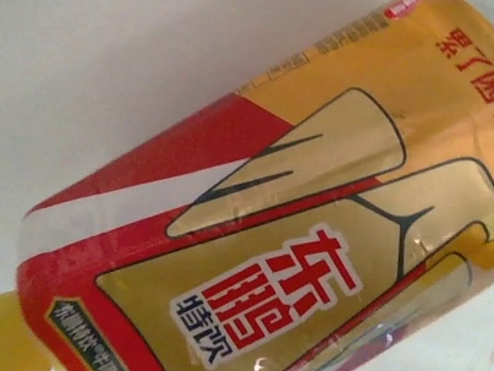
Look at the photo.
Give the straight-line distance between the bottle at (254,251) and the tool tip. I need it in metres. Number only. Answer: 0.024
